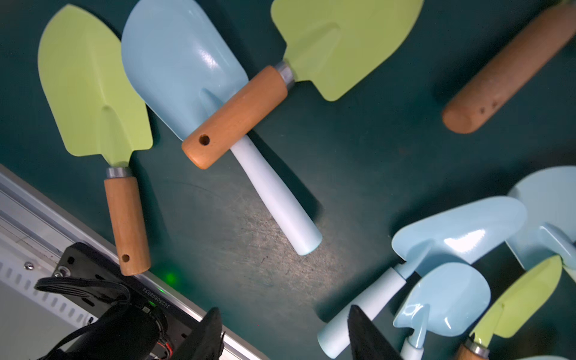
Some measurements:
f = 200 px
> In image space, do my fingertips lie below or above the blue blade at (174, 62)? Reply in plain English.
The fingertips appear below the blue blade at (174, 62) in the image.
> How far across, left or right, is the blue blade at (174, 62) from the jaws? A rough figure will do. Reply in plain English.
Looks like 8 cm to the left.
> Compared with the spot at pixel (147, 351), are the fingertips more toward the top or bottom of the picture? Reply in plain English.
The fingertips are nearer the top of the picture than the spot at pixel (147, 351).
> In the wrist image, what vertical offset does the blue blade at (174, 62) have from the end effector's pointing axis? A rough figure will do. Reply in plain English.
Roughly 10 cm up.
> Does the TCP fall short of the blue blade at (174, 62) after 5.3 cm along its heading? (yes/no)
Yes.
